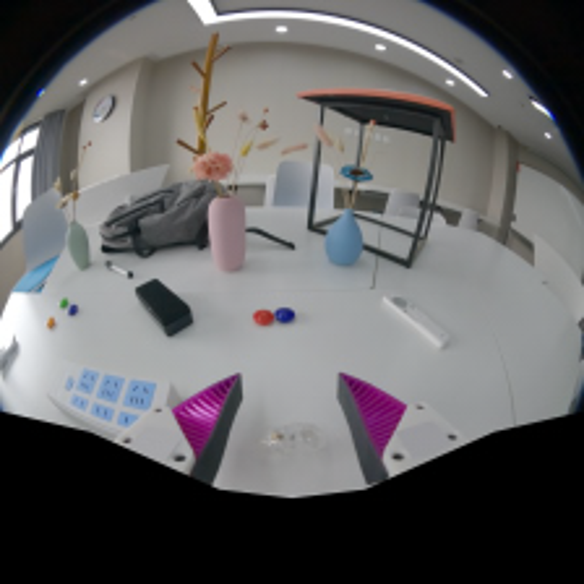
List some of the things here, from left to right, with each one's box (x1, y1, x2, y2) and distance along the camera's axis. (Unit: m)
1. gray backpack: [99, 180, 216, 258]; 0.511 m
2. black rectangular case: [136, 279, 193, 336]; 0.308 m
3. pink vase: [209, 196, 245, 271]; 0.403 m
4. red ball: [253, 310, 274, 326]; 0.339 m
5. blue ball: [274, 308, 295, 323]; 0.347 m
6. blue vase: [326, 209, 362, 266]; 0.486 m
7. white remote control: [383, 297, 448, 349]; 0.379 m

